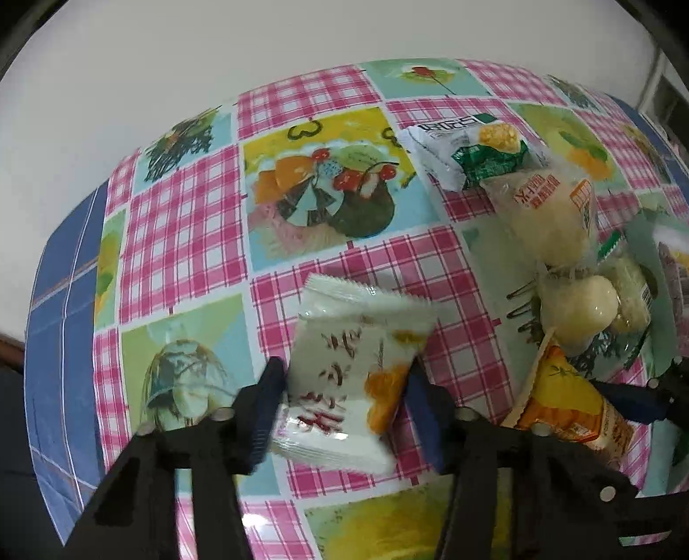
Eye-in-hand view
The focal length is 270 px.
Euclidean the surface at (387, 69)–the surface at (130, 354) (cm) = 33.7
depth at the white snack packet at (355, 366) (cm) = 10.1
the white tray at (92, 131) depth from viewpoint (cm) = no white tray visible
